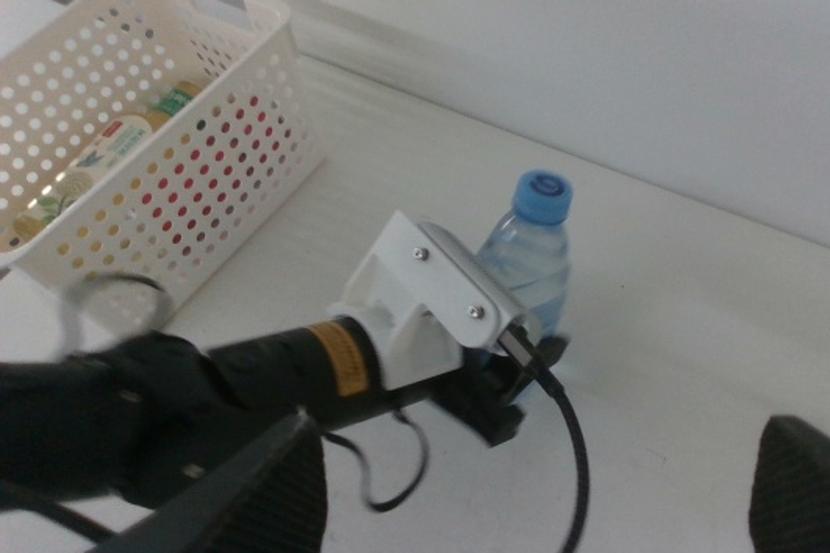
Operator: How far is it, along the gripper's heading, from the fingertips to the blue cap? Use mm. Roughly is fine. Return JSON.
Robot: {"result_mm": 252}
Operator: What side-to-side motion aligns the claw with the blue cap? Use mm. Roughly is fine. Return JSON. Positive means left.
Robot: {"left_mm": -14}
